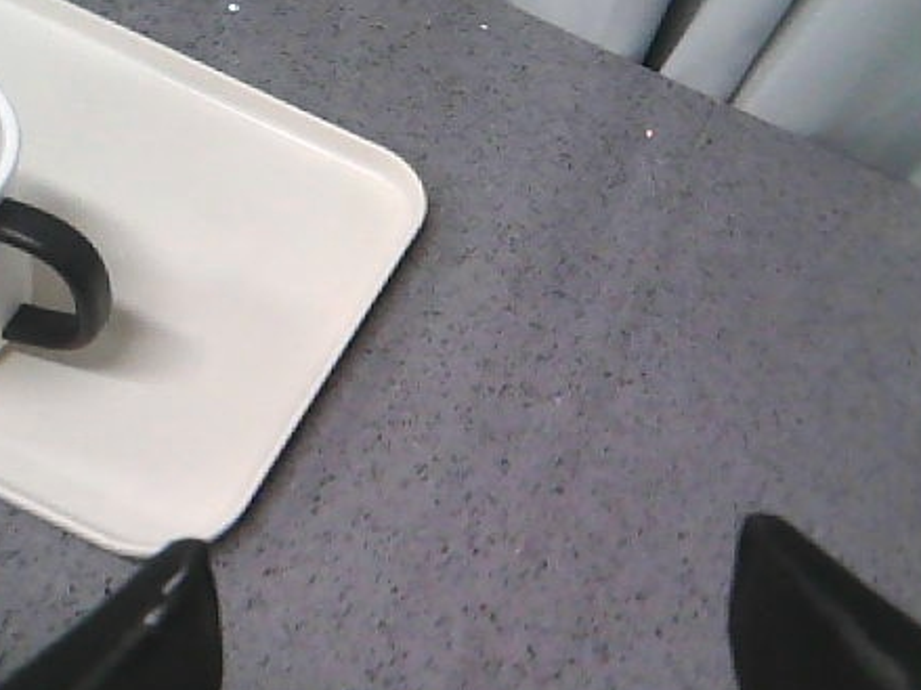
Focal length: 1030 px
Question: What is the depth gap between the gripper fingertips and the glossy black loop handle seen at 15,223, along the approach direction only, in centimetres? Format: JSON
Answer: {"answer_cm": 21.5}

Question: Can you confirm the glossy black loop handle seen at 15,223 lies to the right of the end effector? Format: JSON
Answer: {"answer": false}

